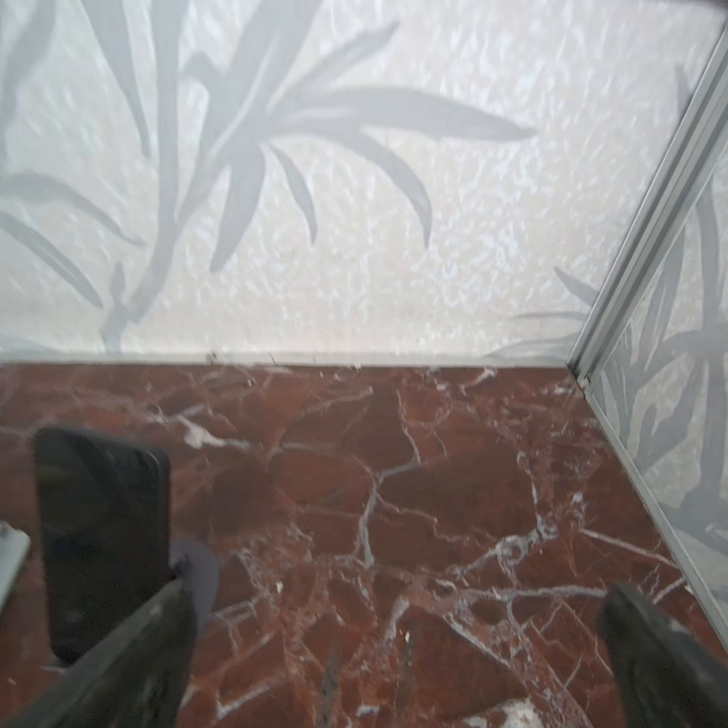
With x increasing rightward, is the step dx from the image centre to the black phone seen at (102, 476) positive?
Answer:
No.
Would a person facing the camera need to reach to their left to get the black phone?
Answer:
No.
